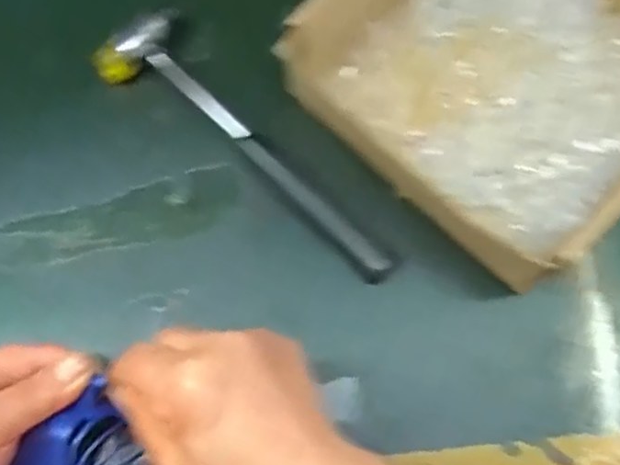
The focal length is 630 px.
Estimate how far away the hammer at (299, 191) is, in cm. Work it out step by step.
Edge pixels: (105, 42), (396, 264)
Physical size across the line of sight ≈ 23.4 cm
Size in pixels = √((396 - 105)² + (264 - 42)²) = 366 px
Depth = focal length · physical size / size in pixels = 630 · 23.4 / 366 = 40.3 cm
